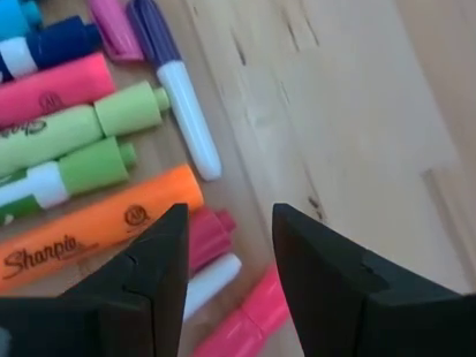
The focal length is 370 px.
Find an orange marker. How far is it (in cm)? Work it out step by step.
Position in the image: (10, 265)
Edge pixels: (37, 229), (55, 271)
Size in pixels = sqrt((55 - 37)**2 + (271 - 229)**2) = 46 px
Actual size ~ 1.7 cm
Distance from the camera = focal length * actual size / size in pixels = 370 * 1.7 / 46 = 13.7 cm
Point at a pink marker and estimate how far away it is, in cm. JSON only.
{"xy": [74, 84], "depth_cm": 14.7}
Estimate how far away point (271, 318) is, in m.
0.141
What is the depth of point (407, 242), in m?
0.163
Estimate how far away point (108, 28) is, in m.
0.157
